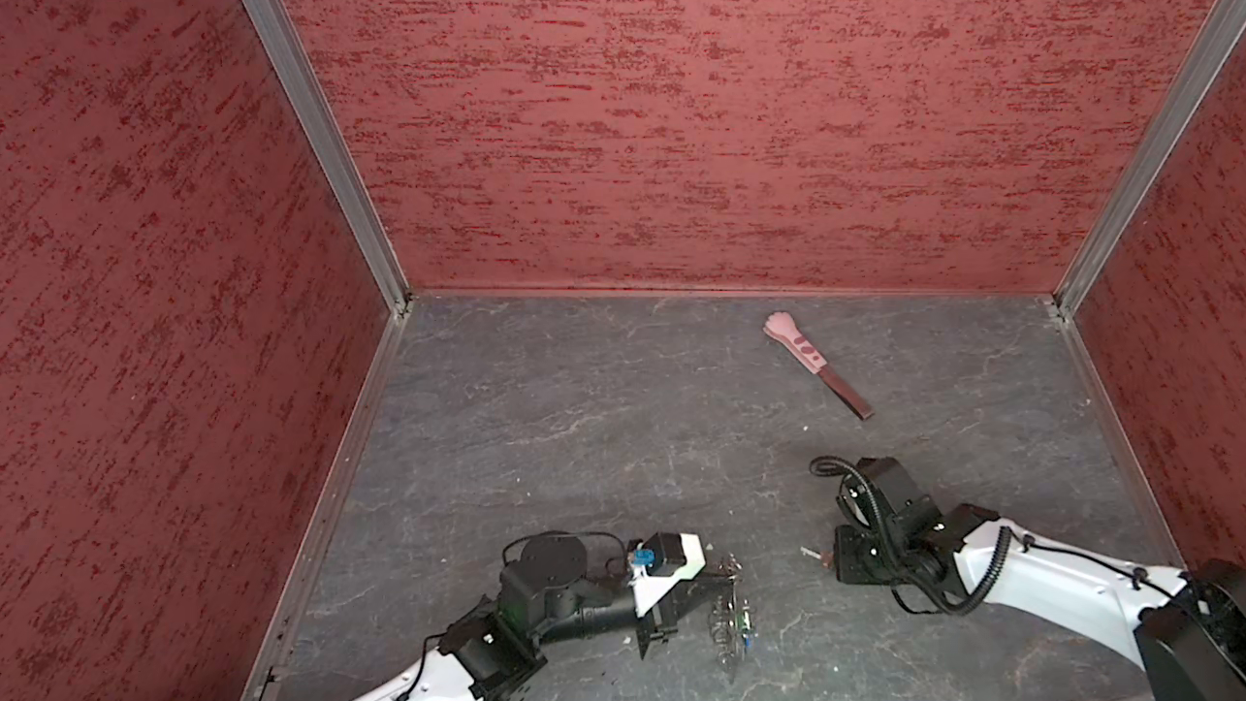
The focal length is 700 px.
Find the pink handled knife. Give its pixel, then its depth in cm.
(780, 326), 115.5 cm
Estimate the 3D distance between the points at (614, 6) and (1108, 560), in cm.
80.9
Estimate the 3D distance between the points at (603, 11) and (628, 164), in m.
0.228
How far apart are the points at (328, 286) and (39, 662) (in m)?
0.589
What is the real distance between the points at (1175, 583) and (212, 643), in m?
0.960
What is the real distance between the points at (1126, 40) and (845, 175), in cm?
39.7
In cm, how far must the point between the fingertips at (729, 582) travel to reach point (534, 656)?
20.6
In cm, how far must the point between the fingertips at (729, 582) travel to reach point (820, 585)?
23.0
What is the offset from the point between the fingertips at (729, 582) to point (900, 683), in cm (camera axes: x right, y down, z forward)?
20.7, 15.4, 11.1
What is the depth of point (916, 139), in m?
1.036
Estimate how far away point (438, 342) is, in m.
1.175
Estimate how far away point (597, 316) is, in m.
1.212
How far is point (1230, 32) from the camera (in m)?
0.892
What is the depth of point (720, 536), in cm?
94.6
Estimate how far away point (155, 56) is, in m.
0.722
